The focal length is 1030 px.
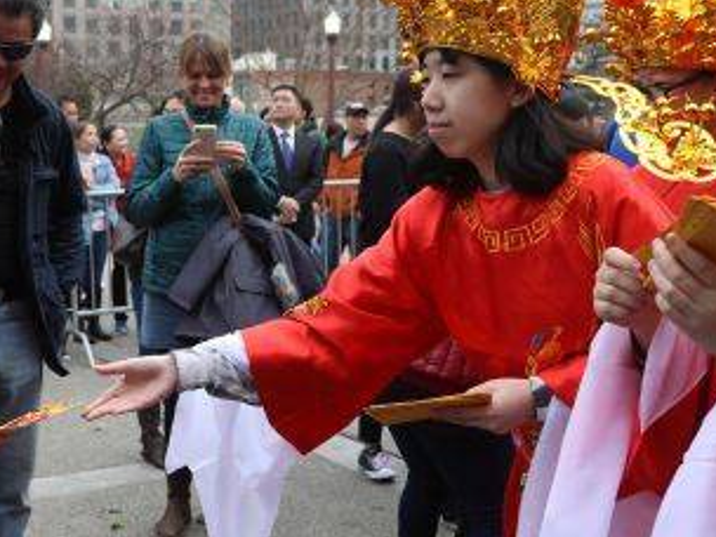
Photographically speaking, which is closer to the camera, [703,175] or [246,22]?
[703,175]

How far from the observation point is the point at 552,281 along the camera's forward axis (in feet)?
8.05

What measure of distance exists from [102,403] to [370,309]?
728 millimetres

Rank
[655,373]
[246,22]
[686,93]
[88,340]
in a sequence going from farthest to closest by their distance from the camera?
[246,22] > [88,340] > [686,93] > [655,373]

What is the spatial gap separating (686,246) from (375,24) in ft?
170

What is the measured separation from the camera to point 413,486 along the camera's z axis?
151 inches

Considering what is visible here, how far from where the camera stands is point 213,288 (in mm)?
4550

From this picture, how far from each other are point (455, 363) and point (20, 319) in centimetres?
156

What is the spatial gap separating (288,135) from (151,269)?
4539mm

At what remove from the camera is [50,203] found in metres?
3.82

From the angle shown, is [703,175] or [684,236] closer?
[684,236]

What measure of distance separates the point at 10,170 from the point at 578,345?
209 cm

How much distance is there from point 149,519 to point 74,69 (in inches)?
1757

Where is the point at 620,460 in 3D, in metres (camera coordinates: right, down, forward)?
(0.45, 0.33, 1.82)

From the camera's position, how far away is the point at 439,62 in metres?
2.60

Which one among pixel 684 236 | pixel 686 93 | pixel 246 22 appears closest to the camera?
pixel 684 236

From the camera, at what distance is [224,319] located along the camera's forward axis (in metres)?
4.52

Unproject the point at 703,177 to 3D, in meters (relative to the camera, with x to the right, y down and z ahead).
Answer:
(0.58, -0.15, 1.82)

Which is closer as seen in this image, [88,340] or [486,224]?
[486,224]

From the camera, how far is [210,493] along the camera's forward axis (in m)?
2.84

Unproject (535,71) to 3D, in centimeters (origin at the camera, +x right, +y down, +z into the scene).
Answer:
(42, -47, 253)

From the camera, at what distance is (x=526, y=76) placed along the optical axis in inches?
99.5

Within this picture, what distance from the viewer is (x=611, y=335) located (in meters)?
1.84
